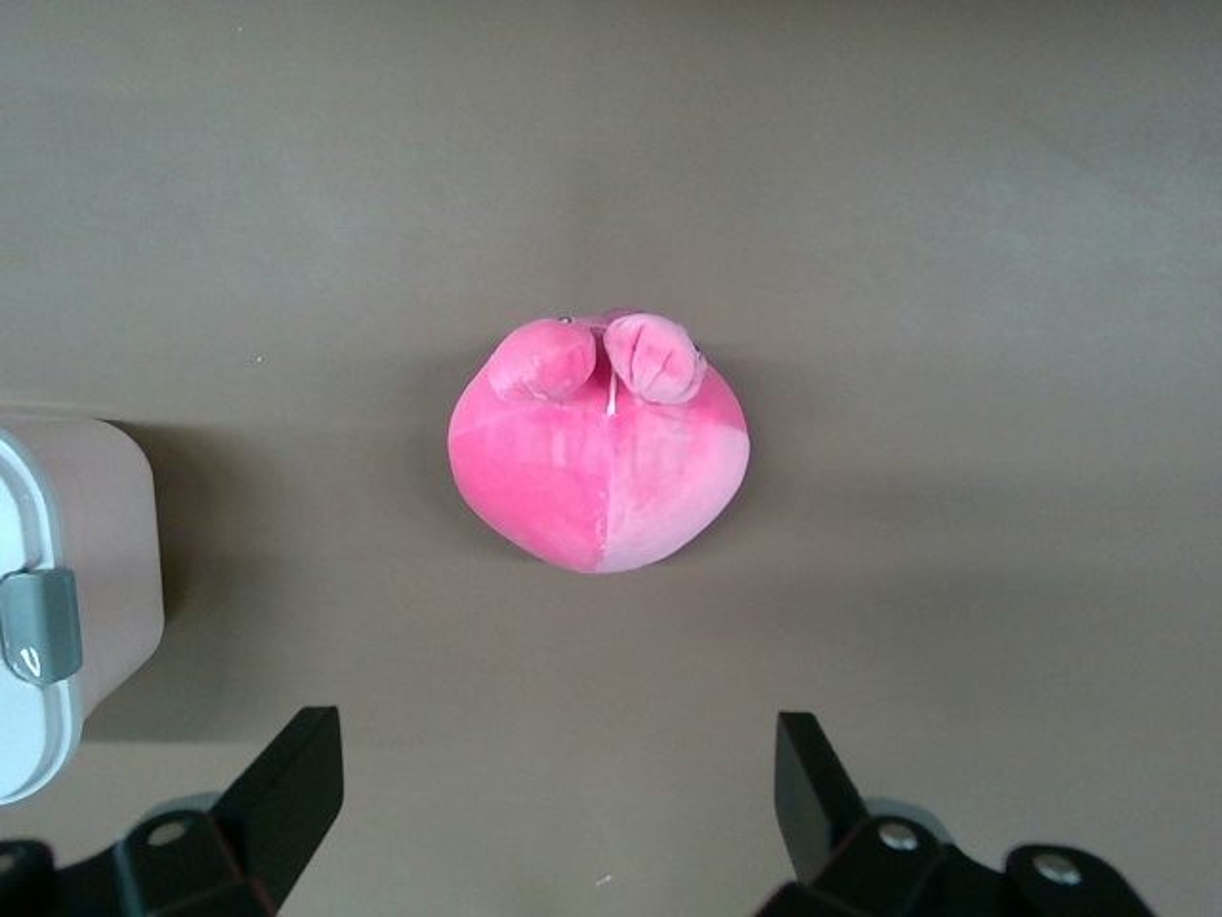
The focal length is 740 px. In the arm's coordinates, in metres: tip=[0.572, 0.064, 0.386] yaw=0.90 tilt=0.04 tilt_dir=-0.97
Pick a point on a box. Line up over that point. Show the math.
Box: at (69, 612)
Spot straight below the gripper: (597, 498)
Error right in the picture ≈ -0.304 m
Error up in the picture ≈ -0.061 m
Picture right, in the arm's axes = (cos(yaw), sin(yaw)) = (cos(0.90), sin(0.90)) = (0.622, 0.783)
Picture up, in the arm's axes = (-sin(yaw), cos(yaw)) = (-0.783, 0.622)
Move = error right * picture right + error up * picture up = -0.304 * (0.622, 0.783) + (-0.061) * (-0.783, 0.622) = (-0.141, -0.276) m
Goal = tip + move = (0.572, 0.064) + (-0.141, -0.276) = (0.431, -0.212) m
Length of the move = sqrt((-0.141)^2 + (-0.276)^2) = 0.310 m
Lined up before the move (within 0.02 m)? 0.310 >= 0.02, so no
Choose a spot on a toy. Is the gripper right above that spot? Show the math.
Toy: at (598, 453)
Spot straight below the gripper: (597, 498)
Error right in the picture ≈ 0.001 m
Error up in the picture ≈ 0.026 m
Picture right, in the arm's axes = (cos(yaw), sin(yaw)) = (cos(0.90), sin(0.90)) = (0.622, 0.783)
Picture up, in the arm's axes = (-sin(yaw), cos(yaw)) = (-0.783, 0.622)
Move = error right * picture right + error up * picture up = 0.001 * (0.622, 0.783) + 0.026 * (-0.783, 0.622) = (-0.020, 0.017) m
Goal = tip + move = (0.572, 0.064) + (-0.020, 0.017) = (0.552, 0.081) m
Length of the move = sqrt((-0.020)^2 + 0.017^2) = 0.026 m
Lined up (within 0.02 m)? 0.026 >= 0.02, so no
